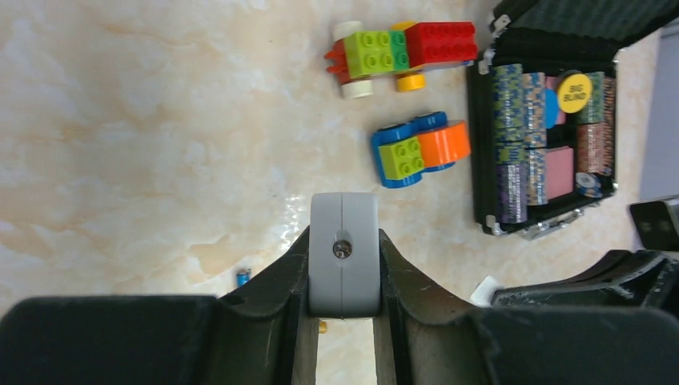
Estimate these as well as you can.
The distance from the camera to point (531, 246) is 19 inches.
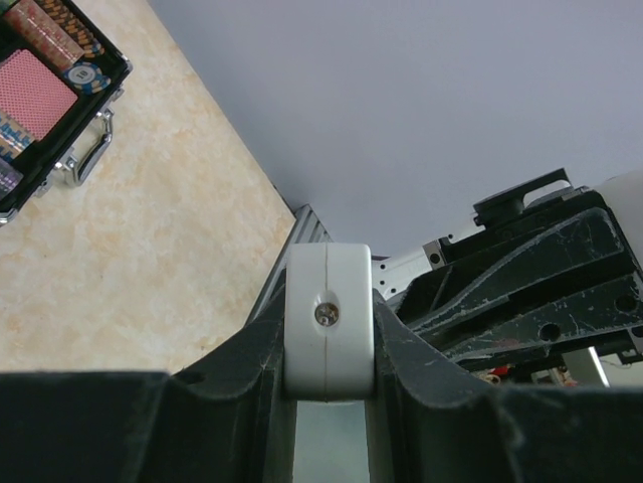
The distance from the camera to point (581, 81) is 28 inches.
